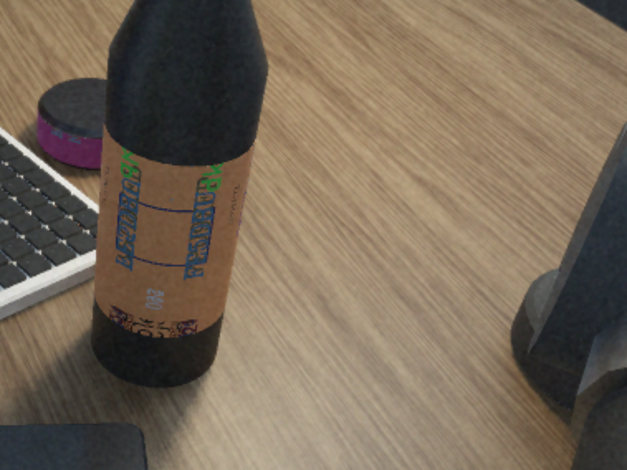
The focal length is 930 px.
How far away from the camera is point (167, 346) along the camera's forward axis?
50.0 centimetres

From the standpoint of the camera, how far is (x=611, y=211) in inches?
11.81

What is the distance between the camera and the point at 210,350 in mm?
527

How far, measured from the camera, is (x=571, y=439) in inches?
21.83

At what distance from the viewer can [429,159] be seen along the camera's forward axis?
77.7 cm

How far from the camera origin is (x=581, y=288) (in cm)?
30.4
